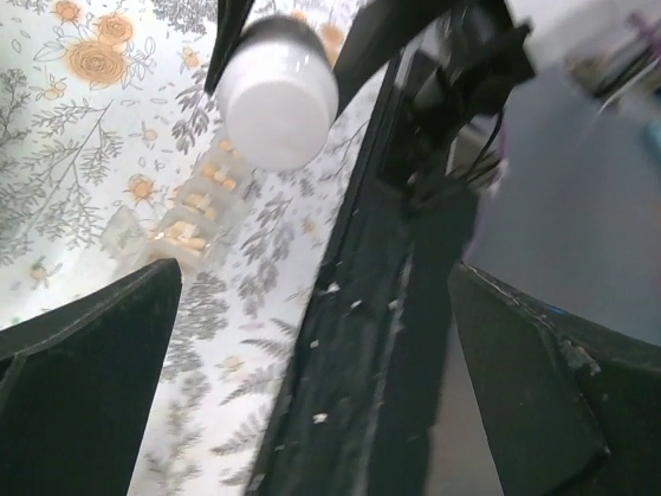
Operator: How far the fingers are from the small bottle located at (277, 88)?
[A] 6.7 in
[B] 4.2 in
[C] 2.6 in
Robot: C
Operator: If you want to line up with the fern-and-flower table cover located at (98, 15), is it a left or a right move?
[A] right
[B] left
Robot: B
Operator: In the direction the gripper is pointing, how far off is the fern-and-flower table cover?
[A] 7.0 in
[B] 11.9 in
[C] 20.1 in
Robot: B
